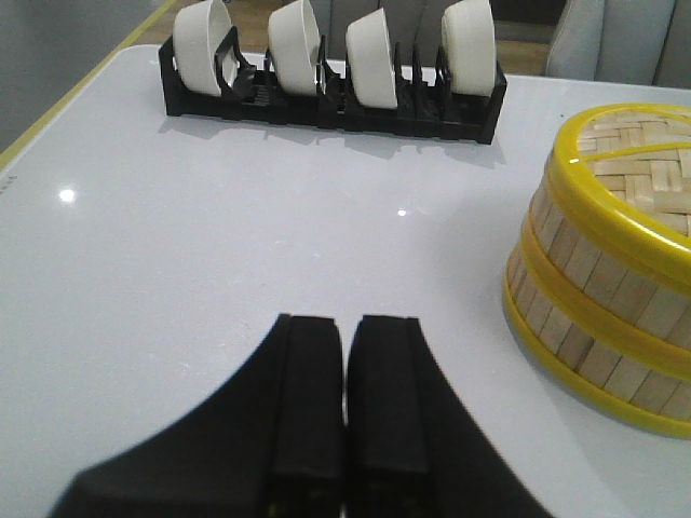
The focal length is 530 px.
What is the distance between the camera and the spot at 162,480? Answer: Roughly 2.6 inches from the viewpoint.
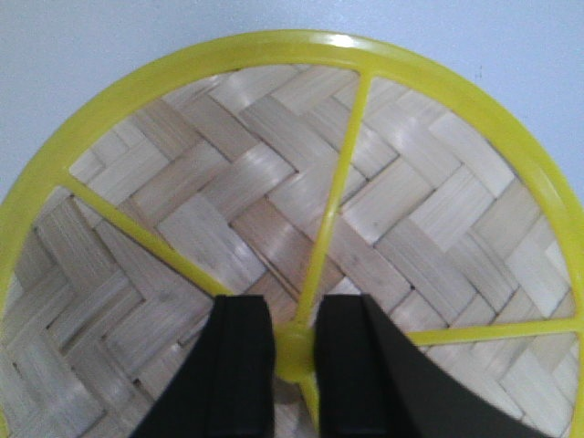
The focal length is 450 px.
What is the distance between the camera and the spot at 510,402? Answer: Roughly 5.3 inches from the viewpoint.
